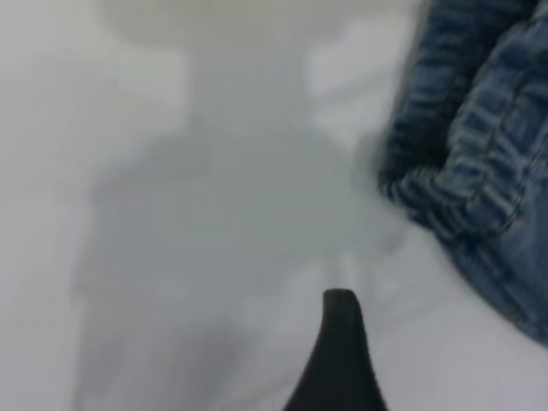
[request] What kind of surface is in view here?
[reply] A smooth, pale whitish surface with soft shadows on it.
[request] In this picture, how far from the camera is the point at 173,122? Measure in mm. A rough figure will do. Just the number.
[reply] 211
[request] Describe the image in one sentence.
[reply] A blurry close-up of a folded piece of blue denim-like fabric with stitched edges at the right, on a pale surface with grey shadows, and a dark pointed gripper tip at the bottom.
